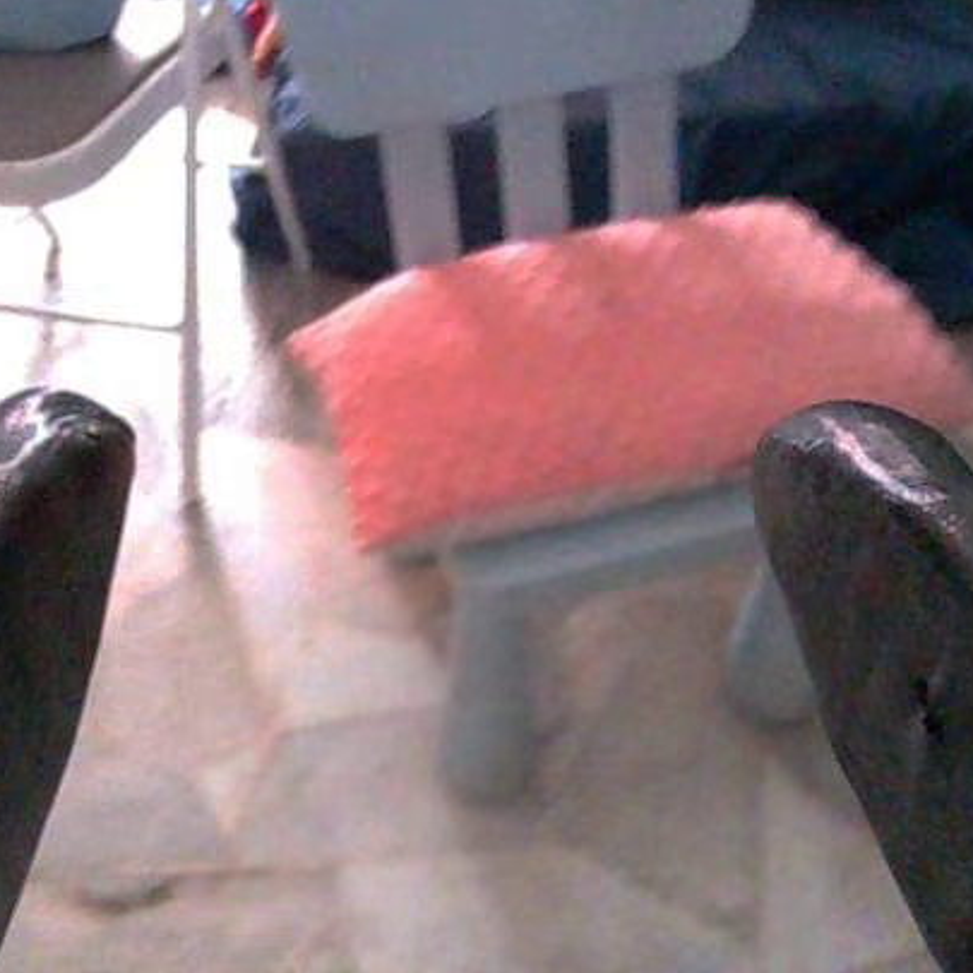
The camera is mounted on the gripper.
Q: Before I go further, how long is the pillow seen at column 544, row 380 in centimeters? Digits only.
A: 41.2
